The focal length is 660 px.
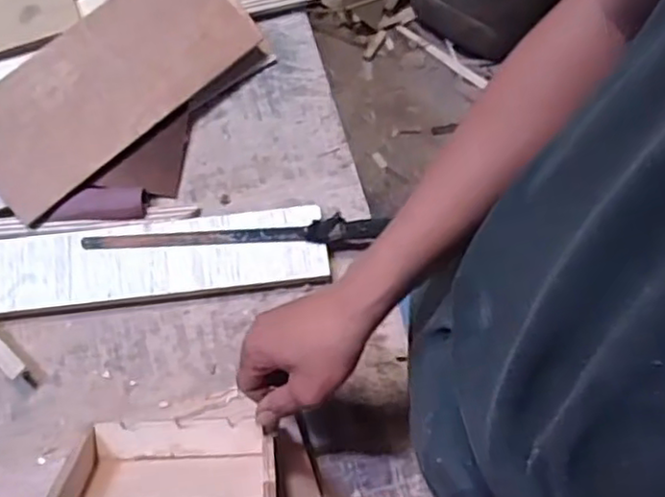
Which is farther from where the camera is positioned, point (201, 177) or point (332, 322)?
point (201, 177)

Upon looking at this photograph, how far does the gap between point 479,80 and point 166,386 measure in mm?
1300

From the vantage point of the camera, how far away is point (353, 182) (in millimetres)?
696

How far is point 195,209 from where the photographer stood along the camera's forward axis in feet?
2.168

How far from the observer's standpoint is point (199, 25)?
704mm

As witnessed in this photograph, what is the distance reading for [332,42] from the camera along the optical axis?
170.3cm

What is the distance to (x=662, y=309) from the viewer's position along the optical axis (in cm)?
25.7

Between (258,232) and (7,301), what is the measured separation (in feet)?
0.829

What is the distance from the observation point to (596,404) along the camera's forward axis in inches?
11.37

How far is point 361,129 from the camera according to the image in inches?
65.23

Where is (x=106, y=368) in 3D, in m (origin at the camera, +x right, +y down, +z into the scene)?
(-0.216, 0.115, 0.603)

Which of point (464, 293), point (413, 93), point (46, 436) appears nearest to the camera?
point (464, 293)

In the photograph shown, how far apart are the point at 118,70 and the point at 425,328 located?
41.6 centimetres

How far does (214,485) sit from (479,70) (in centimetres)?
139.9

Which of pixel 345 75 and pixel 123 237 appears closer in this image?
pixel 123 237

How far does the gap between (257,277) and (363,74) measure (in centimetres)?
116.3

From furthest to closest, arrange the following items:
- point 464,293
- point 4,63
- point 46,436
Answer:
point 4,63, point 46,436, point 464,293

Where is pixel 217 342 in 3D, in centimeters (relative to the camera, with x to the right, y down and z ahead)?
(-11.1, 9.0, 62.1)

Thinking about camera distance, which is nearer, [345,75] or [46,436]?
[46,436]

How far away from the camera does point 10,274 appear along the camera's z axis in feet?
2.014

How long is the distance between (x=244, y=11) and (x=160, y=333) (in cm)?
36.7

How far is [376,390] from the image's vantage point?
0.618 meters

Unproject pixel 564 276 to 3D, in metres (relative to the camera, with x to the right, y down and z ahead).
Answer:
(0.099, 0.013, 0.302)
